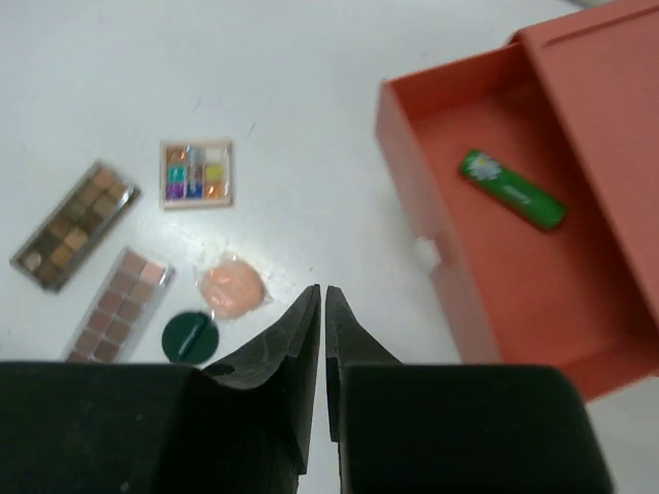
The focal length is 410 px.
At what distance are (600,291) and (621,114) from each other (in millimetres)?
108

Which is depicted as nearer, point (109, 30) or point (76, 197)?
point (76, 197)

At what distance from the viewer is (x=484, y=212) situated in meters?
0.26

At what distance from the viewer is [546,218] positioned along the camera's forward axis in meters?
0.25

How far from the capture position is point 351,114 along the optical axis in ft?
1.43

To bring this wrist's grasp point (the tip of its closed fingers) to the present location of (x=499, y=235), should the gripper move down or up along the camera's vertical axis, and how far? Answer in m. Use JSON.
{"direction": "up", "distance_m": 0.025}

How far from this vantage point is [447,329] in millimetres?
399

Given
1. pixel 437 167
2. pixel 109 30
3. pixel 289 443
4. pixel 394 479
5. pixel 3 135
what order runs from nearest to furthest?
1. pixel 394 479
2. pixel 289 443
3. pixel 437 167
4. pixel 3 135
5. pixel 109 30

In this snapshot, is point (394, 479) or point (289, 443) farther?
point (289, 443)

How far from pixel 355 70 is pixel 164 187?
0.24m

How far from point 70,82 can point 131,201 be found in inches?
6.02

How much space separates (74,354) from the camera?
375 millimetres

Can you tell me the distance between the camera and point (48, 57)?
0.43 metres

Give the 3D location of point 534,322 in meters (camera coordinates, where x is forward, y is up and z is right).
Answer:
(0.249, -0.049, 0.122)

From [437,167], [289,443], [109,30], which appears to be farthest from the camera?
[109,30]

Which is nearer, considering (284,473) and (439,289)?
(284,473)

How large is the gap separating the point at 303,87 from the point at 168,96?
0.475ft

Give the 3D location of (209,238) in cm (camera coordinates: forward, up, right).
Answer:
(40.4, 0.6, -12.9)

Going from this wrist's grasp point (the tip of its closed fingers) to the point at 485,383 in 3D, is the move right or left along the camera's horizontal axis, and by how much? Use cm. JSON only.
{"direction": "right", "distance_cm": 1.8}

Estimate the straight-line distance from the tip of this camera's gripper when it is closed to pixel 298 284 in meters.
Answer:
0.25

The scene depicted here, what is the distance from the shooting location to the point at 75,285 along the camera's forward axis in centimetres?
39.0

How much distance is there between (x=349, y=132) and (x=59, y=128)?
1.000ft

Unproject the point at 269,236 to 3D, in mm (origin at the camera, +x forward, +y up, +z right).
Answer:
(408, 8, -70)

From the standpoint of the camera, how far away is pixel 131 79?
1.417ft

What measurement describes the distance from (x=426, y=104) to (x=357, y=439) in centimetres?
24.6

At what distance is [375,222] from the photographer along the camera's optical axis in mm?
415

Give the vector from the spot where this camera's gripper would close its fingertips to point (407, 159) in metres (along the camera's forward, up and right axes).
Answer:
(0.068, 0.065, 0.043)
